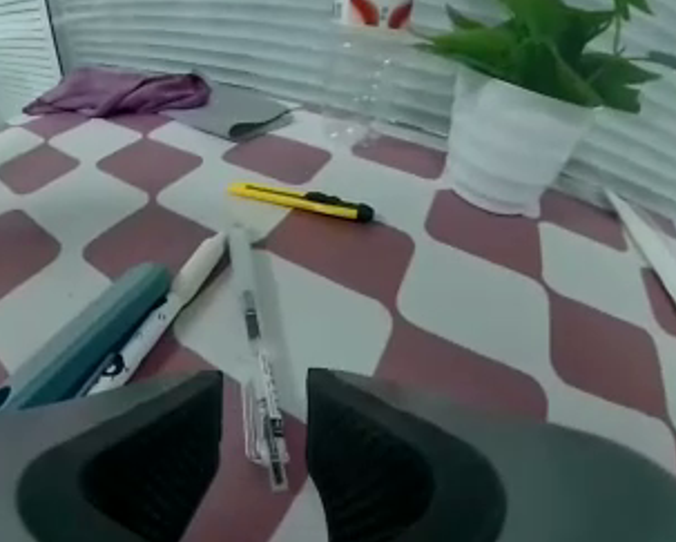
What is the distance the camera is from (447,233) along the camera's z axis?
0.234 meters

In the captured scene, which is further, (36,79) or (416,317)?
(36,79)

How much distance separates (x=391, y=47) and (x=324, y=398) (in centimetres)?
25.6

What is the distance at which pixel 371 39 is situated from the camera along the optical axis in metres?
0.227

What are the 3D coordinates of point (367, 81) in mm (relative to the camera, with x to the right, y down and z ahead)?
(29, -158, 258)

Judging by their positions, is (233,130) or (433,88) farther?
(433,88)

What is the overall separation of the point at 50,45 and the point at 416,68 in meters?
0.678

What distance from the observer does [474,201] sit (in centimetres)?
25.9

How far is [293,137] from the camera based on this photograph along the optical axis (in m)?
0.301

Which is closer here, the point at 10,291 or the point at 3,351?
the point at 3,351

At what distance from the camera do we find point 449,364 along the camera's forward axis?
0.544ft

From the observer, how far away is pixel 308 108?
1.172 feet

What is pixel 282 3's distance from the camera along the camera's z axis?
0.312 metres

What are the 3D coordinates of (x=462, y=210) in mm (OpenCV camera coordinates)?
(97, -44, 256)

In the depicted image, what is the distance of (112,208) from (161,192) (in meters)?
0.038

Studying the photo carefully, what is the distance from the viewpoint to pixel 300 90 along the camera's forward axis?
383mm

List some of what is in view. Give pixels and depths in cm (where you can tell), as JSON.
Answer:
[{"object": "yellow utility knife", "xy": [306, 201], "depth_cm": 22.3}, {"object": "potted plant", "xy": [541, 63], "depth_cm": 16.6}, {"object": "white pen", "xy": [175, 288], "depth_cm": 15.5}, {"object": "clear pen", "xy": [255, 331]}, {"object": "purple cloth", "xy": [117, 92], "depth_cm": 28.6}, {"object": "teal pen case", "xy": [79, 335], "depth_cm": 11.6}]

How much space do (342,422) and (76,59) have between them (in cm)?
75.6
